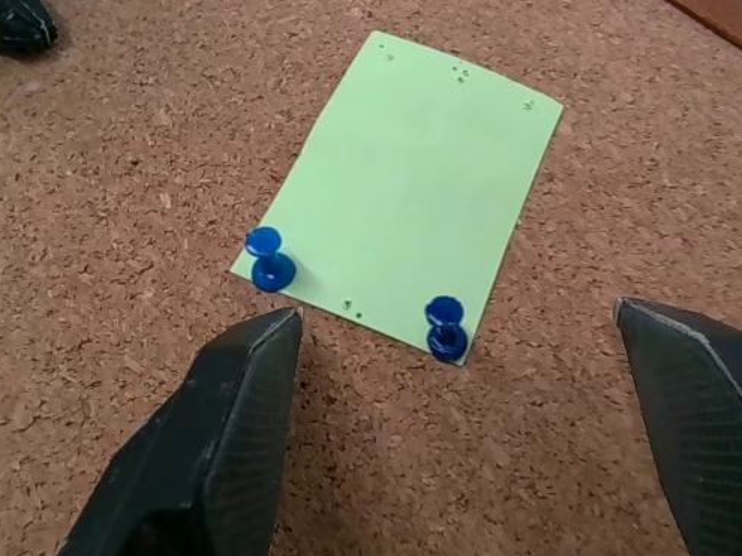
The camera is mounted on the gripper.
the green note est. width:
5cm
